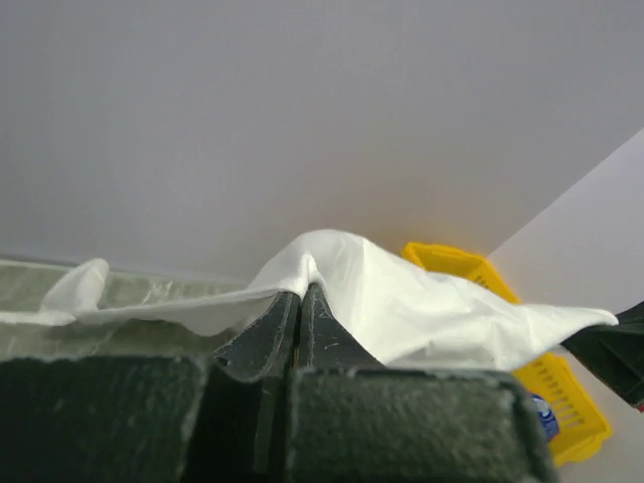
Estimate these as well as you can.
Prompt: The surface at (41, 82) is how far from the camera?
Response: 41.9 cm

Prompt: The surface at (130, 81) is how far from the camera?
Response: 44.5 cm

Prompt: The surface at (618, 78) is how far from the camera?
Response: 66.5 cm

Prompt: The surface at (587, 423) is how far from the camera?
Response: 76.5 cm

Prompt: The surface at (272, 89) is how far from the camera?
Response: 50.5 cm

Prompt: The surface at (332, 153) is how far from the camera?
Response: 61.8 cm

